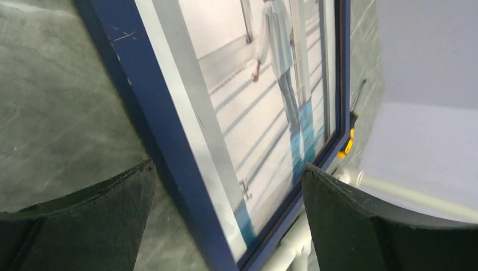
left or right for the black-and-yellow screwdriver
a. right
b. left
a
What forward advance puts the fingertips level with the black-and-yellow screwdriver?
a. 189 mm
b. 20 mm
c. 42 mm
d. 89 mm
a
